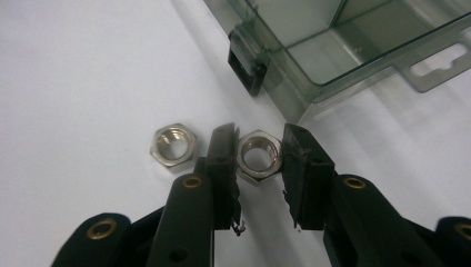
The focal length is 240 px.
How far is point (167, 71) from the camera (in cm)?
14.2
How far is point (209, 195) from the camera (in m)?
0.064
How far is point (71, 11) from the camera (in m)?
0.159
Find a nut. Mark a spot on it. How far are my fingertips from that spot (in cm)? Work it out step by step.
Where the fingertips would meet: pixel (254, 147), depth ~ 11.2 cm
Nut: pixel (257, 140), depth ~ 10.0 cm
Ahead = object depth - fingertip depth = 10.0 - 11.2 = -1.2 cm
Right of the fingertips ~ 0.0 cm
Down from the fingertips ~ -0.3 cm
Total distance = sqrt(ahead**2 + right**2 + down**2) = sqrt((-1.2)**2 + 0.0**2 + (-0.3)**2) = 1.2 cm
